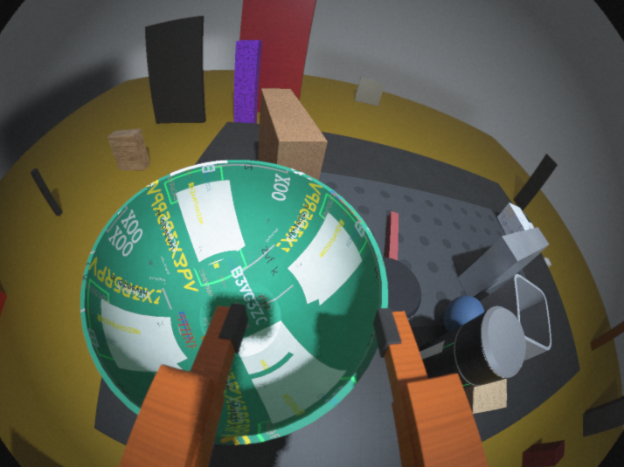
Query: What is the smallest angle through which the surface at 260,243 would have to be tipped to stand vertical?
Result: 43°
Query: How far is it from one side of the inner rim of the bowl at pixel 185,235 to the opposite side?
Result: 22 centimetres
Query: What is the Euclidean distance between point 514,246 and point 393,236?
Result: 18 centimetres
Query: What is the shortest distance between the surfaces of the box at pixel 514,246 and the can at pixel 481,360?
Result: 10 centimetres
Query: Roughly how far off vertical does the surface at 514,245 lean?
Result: 89°
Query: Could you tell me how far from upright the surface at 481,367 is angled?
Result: 0°
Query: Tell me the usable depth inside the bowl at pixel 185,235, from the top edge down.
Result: 12 centimetres
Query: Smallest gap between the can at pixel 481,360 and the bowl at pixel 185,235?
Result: 9 centimetres
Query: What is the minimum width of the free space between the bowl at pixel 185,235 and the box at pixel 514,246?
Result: 21 centimetres
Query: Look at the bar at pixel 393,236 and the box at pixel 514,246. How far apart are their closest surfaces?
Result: 12 centimetres
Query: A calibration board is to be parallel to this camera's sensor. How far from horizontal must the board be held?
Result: 41°
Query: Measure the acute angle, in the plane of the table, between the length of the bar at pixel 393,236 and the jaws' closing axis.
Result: 76°
